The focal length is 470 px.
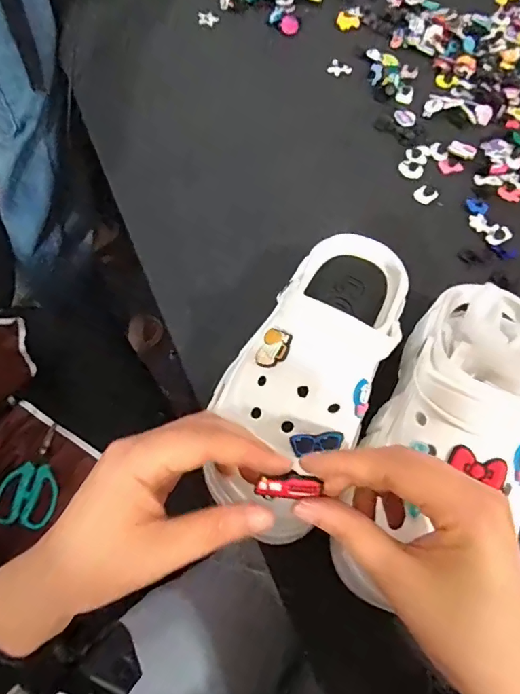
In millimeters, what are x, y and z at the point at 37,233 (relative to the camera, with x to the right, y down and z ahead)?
(-413, -210, 864)

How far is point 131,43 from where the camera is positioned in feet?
1.995

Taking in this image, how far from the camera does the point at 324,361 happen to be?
0.311 meters

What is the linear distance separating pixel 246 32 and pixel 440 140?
1.029 ft

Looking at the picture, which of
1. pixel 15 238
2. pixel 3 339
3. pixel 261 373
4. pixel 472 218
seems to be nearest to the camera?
pixel 261 373

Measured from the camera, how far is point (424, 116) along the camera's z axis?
58.1 cm

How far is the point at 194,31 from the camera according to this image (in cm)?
63.8

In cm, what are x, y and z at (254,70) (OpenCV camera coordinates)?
(-0.7, -35.9, 60.5)

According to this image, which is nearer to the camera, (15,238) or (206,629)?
(206,629)

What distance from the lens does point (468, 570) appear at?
0.619ft

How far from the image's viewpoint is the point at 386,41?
651mm

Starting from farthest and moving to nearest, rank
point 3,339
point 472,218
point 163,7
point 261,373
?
point 3,339 → point 163,7 → point 472,218 → point 261,373

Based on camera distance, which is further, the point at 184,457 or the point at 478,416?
the point at 478,416

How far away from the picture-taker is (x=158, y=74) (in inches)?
22.98

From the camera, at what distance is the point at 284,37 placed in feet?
2.092

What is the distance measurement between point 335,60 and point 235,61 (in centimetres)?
13.2

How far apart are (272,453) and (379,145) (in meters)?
0.455

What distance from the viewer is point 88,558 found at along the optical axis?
21.6 cm

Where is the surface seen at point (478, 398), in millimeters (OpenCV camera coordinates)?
(133, 32, 284)

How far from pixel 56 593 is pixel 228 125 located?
1.674 feet

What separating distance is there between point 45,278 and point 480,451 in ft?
2.993

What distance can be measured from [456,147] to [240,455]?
49.0 centimetres

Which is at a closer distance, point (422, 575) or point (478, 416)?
point (422, 575)
